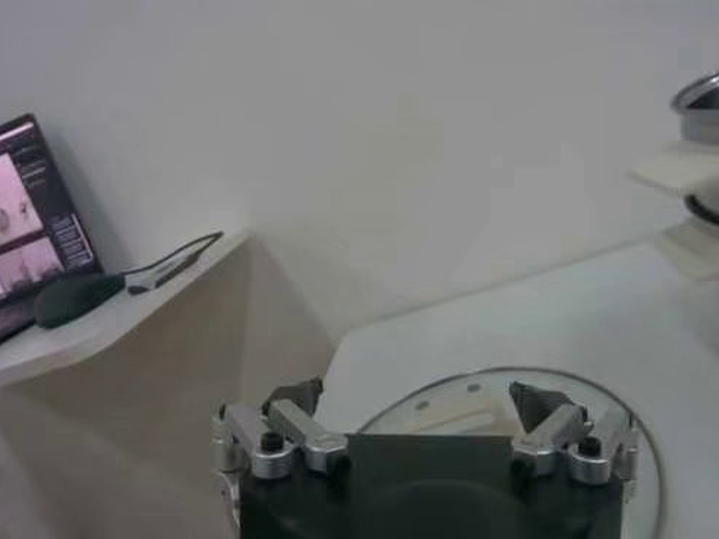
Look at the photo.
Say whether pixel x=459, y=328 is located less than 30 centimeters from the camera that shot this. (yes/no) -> no
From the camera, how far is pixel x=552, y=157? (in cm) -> approximately 61.5 centimeters
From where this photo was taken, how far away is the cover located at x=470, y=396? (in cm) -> approximately 47.7 centimeters
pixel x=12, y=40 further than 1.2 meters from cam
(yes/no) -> no
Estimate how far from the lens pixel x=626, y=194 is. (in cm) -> approximately 61.1 centimeters
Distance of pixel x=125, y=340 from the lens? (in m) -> approximately 0.850 meters
